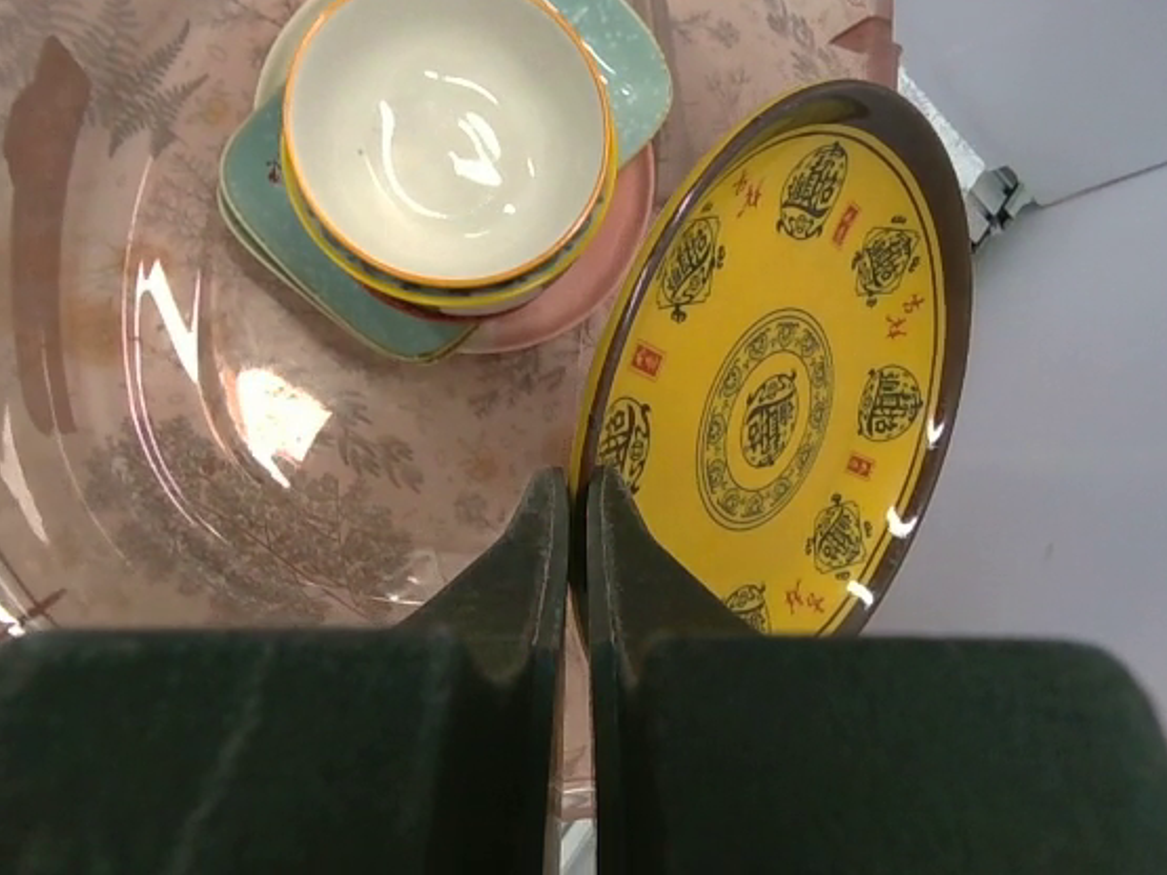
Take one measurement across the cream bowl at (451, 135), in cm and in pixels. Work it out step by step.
Real size ~ 11.2 cm
Edges: (284, 127), (610, 127)
Size in the image = 610 - 284 = 326 px
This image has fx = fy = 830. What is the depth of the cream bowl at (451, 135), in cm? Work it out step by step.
Distance from the camera = focal length * real size / size in the image = 830 * 11.2 / 326 = 28.5 cm
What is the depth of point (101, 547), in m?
0.36
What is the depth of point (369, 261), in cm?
28.2
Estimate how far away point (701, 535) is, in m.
0.19
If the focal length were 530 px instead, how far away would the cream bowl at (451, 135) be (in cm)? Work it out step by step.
Distance from the camera = focal length * real size / size in the image = 530 * 11.2 / 326 = 18.2 cm
